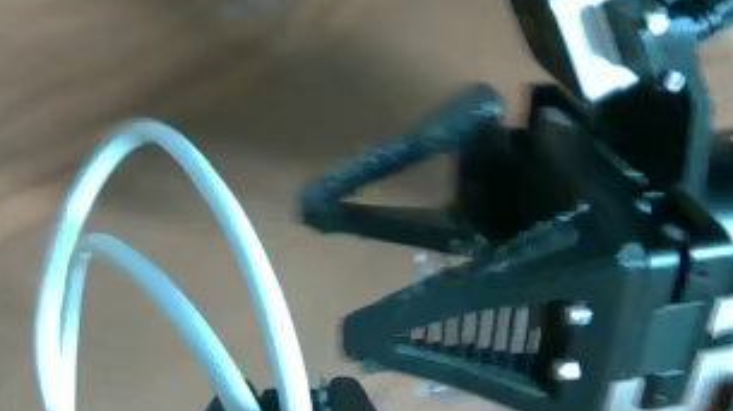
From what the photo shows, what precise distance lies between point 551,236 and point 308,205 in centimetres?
9.1

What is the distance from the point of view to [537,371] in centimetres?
23.3

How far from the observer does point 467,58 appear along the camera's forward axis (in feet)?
1.921

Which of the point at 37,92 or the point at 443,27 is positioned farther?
the point at 443,27

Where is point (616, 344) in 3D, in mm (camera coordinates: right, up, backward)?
(66, -37, -220)

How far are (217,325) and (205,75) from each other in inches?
5.66

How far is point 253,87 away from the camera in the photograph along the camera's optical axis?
0.460 m

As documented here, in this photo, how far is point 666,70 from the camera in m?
0.215

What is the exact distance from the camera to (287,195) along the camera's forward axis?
0.449 m

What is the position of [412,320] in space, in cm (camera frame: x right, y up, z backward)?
(1.2, -3.1, -21.7)

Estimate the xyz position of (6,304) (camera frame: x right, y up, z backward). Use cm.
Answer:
(-16.1, -4.4, -33.8)

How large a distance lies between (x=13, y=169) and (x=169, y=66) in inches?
4.35

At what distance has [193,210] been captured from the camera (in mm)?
409

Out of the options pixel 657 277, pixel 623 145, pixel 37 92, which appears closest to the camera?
pixel 657 277

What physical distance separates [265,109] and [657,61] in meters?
0.284

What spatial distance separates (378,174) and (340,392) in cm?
18.8

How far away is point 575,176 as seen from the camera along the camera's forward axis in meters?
0.241

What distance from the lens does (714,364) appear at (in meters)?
0.635

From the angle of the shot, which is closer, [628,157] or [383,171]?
[628,157]

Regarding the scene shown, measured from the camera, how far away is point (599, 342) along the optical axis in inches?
8.67

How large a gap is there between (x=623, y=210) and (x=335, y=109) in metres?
0.286

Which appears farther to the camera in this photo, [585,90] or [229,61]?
[229,61]

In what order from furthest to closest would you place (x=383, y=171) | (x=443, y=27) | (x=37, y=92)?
(x=443, y=27) > (x=37, y=92) > (x=383, y=171)
